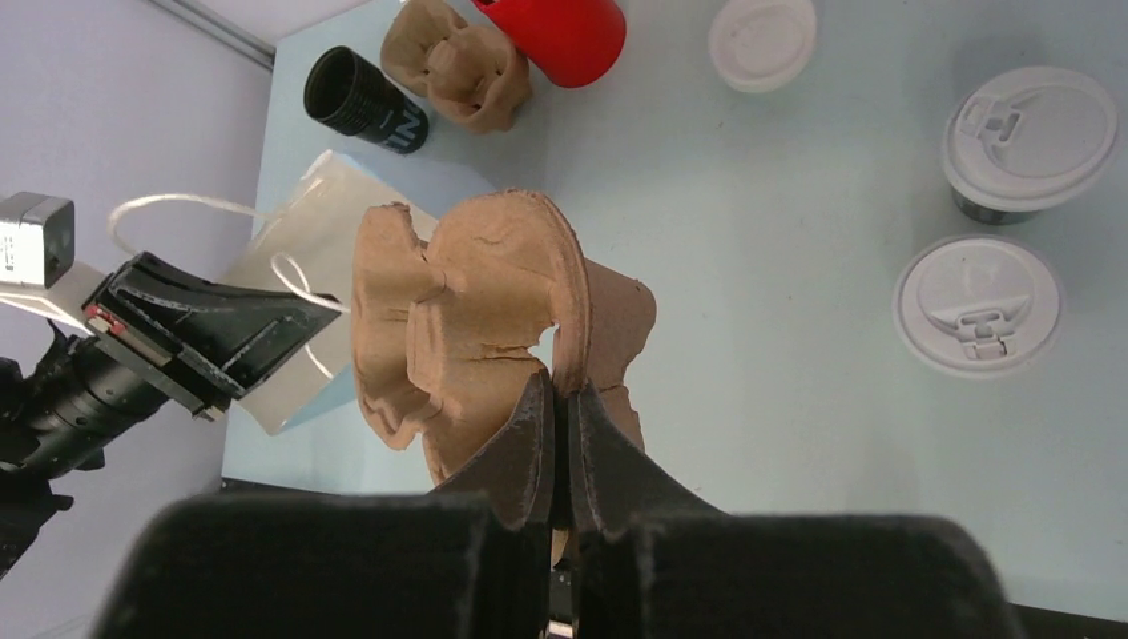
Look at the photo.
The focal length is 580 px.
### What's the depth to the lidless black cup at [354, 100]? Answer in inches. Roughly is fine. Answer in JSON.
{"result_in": 24}

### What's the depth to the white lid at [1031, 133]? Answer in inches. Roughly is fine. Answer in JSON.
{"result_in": 13}

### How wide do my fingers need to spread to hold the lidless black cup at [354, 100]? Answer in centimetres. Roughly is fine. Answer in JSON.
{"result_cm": 8}

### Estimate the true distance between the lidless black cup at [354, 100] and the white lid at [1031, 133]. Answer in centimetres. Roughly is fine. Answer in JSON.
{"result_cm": 60}

